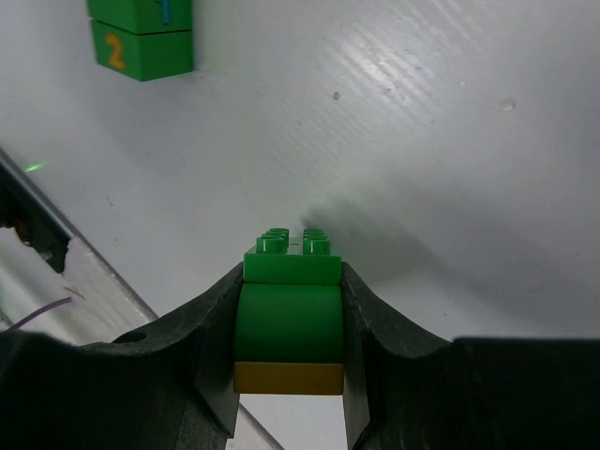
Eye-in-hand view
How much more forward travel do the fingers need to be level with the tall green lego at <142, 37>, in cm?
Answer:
7.4cm
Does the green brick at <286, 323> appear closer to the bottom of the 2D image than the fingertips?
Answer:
Yes
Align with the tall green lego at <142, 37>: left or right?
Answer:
Left
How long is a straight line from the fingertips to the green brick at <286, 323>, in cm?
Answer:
3.8cm
